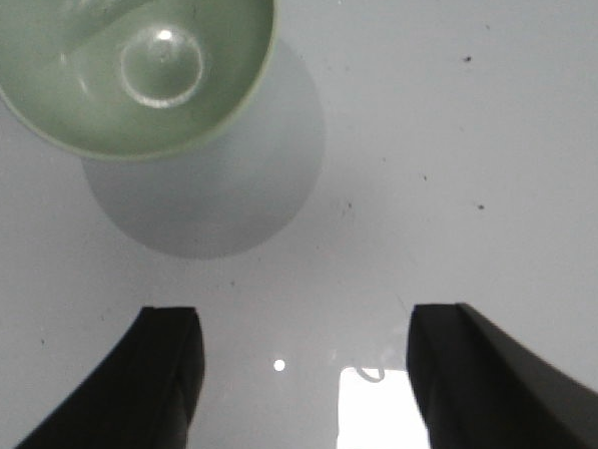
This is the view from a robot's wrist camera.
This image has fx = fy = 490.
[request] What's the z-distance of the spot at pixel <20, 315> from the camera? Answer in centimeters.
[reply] 26.6 cm or so.
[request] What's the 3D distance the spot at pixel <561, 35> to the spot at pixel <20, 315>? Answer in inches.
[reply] Looks like 13.2 in.
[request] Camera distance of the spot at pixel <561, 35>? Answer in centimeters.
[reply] The camera is 27.8 cm from the spot at pixel <561, 35>.
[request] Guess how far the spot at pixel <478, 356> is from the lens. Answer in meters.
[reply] Somewhere near 0.093 m.
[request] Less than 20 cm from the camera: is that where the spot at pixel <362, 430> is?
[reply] Nope
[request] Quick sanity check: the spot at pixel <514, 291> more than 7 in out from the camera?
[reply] Yep
